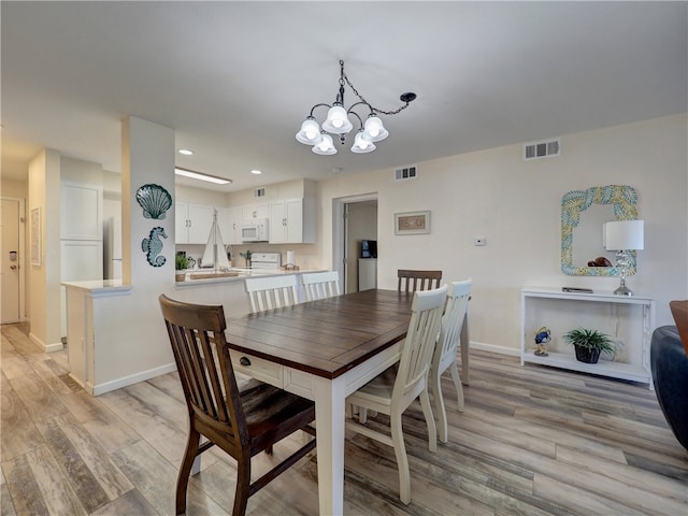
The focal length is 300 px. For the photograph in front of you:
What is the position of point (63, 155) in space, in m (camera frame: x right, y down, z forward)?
(-3.52, -1.29, 3.73)

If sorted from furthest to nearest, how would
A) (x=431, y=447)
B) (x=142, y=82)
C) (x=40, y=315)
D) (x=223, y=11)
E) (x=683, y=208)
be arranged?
(x=40, y=315) → (x=683, y=208) → (x=142, y=82) → (x=431, y=447) → (x=223, y=11)

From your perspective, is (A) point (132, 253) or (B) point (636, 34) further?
(A) point (132, 253)

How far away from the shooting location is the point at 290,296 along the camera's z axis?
8.23 feet

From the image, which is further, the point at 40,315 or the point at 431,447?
the point at 40,315

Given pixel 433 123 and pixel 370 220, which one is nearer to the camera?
pixel 433 123

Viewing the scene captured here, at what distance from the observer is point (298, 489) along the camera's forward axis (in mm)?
1540

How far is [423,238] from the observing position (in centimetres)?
410

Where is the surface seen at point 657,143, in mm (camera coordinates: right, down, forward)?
(2917, -1066, 2766)

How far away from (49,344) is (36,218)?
1.64m

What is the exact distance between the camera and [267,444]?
1.25 m

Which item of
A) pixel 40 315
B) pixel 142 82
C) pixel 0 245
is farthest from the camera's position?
pixel 0 245

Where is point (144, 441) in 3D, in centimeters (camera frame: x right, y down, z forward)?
(-129, 118, 192)

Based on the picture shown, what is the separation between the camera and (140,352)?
2.83m

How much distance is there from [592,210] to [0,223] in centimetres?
826

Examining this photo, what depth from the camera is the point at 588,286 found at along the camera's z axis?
3088 mm

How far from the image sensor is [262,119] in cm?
276

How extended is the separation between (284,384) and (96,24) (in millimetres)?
2113

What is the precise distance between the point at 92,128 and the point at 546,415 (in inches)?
186

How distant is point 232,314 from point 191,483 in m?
2.13

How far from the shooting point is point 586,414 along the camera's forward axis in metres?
2.22

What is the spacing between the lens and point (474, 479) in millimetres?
1592

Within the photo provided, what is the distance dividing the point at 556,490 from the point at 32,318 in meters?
5.88
